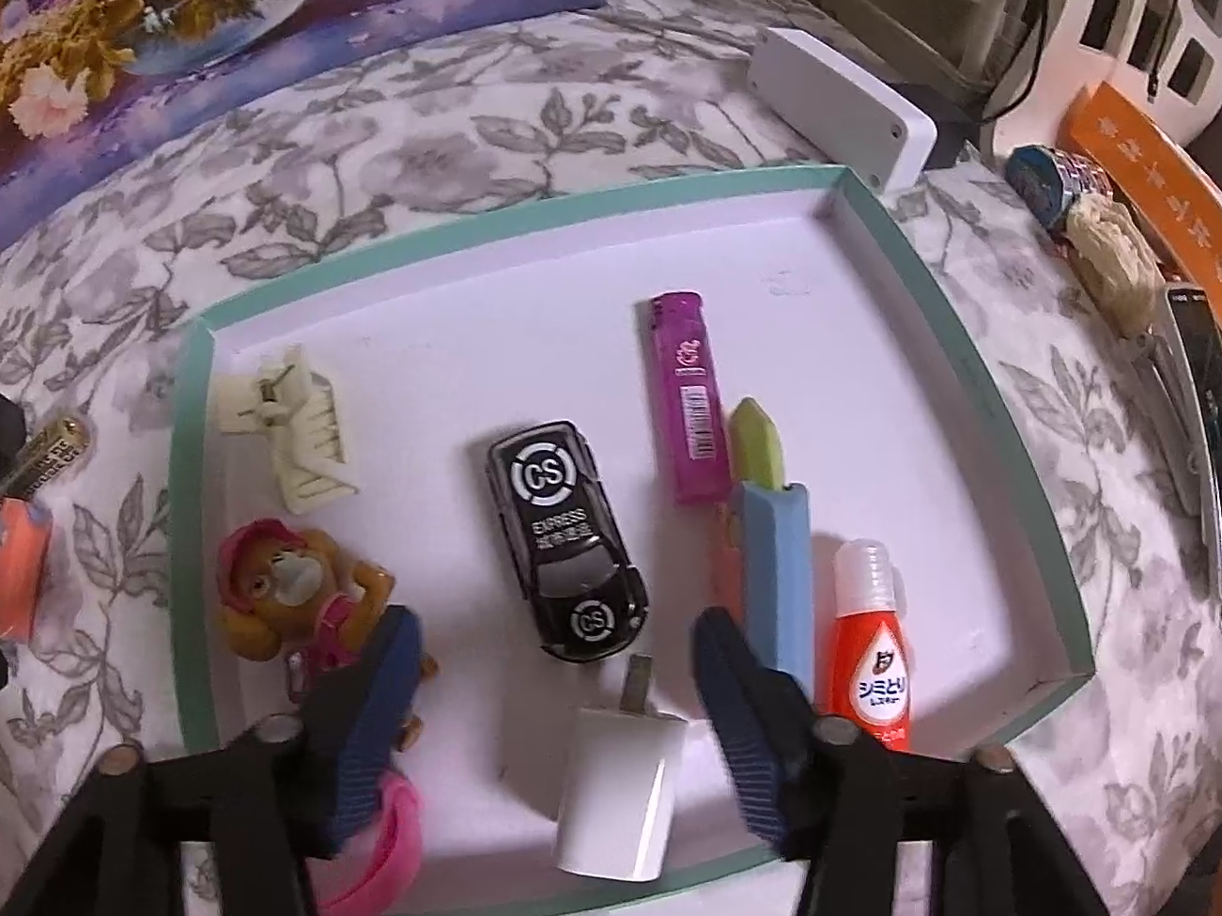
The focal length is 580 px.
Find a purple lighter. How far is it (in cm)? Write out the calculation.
Location: (685, 394)
Edges: (654, 405), (718, 394)
Size in pixels = sqrt((718 - 654)**2 + (405 - 394)**2) = 65 px
Physical size ~ 2.1 cm
Distance = focal length * physical size / size in pixels = 580 * 2.1 / 65 = 18.7 cm
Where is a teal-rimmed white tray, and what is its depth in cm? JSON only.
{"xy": [506, 220], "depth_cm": 20.2}
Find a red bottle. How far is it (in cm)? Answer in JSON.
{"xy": [868, 638], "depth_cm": 14.0}
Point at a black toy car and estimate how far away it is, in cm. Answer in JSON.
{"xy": [563, 536], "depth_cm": 15.0}
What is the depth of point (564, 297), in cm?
21.4
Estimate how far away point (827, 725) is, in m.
0.074
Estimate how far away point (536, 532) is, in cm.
15.2
